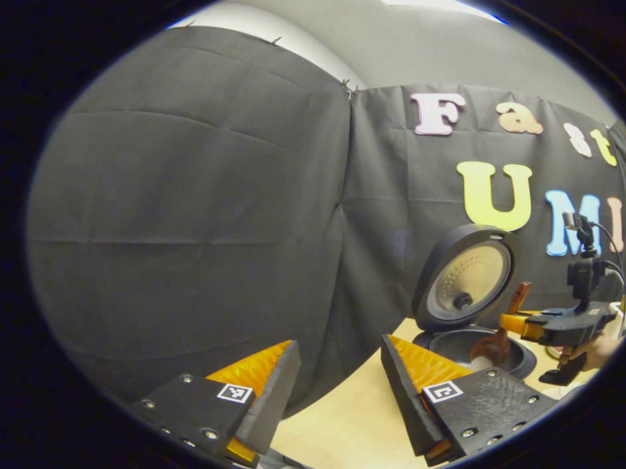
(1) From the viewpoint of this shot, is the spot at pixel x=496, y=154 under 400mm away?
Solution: No.
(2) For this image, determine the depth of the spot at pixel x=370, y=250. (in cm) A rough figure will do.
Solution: 93
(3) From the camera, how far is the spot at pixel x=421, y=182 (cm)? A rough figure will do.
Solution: 83
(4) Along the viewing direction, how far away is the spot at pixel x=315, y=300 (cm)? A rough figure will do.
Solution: 88
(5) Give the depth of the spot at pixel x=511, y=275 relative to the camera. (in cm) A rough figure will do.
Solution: 31
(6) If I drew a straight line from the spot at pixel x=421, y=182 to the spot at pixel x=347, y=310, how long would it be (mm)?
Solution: 791
